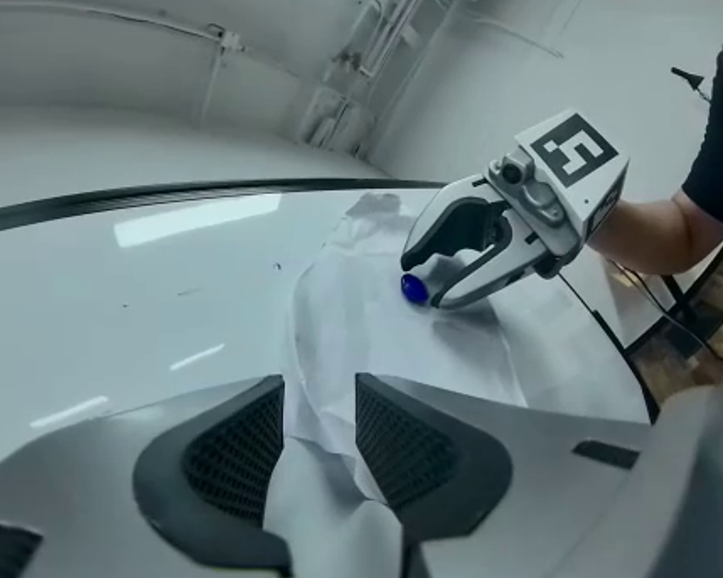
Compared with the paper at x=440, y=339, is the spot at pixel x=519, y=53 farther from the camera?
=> Yep.
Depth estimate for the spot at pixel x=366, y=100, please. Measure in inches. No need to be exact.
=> 74 inches.
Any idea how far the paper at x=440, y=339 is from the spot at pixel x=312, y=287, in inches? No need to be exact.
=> 4 inches.
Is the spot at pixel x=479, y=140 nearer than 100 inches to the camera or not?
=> Yep.
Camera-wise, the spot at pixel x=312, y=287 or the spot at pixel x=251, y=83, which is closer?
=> The spot at pixel x=312, y=287.
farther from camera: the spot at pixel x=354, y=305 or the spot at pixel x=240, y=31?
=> The spot at pixel x=240, y=31.
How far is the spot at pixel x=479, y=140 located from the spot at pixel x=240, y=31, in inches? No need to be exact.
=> 76 inches.
